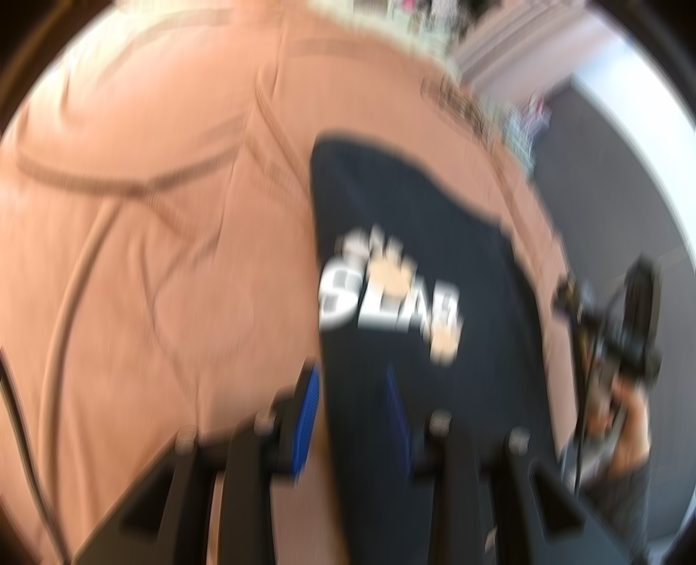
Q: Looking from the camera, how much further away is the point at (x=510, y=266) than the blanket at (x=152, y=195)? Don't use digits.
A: seventeen centimetres
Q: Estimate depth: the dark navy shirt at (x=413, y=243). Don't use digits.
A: nineteen centimetres
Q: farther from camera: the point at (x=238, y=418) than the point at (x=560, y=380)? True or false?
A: false
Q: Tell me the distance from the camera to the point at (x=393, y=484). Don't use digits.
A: twelve centimetres
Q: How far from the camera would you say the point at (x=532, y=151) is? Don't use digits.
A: one hundred twenty-five centimetres
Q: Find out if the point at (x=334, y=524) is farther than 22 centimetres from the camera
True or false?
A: false
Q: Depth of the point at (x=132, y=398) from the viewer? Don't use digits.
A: nine centimetres
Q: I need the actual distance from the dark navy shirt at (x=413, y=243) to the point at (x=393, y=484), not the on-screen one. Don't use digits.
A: sixteen centimetres
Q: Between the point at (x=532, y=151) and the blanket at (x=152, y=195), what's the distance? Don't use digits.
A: one hundred ninety-six centimetres
